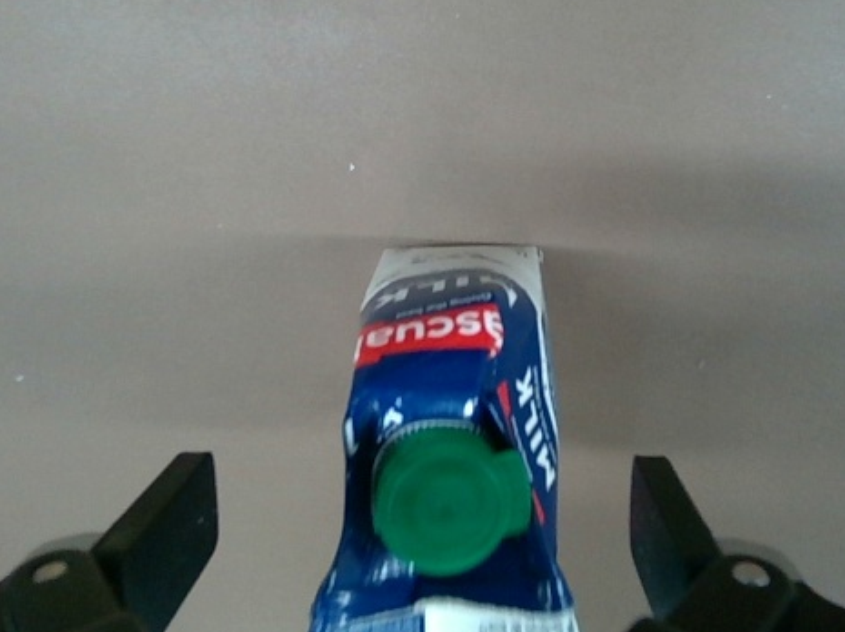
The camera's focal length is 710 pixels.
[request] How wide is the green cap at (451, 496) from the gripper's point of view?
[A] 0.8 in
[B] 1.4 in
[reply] B
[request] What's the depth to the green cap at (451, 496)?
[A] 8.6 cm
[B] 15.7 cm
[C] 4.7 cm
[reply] B
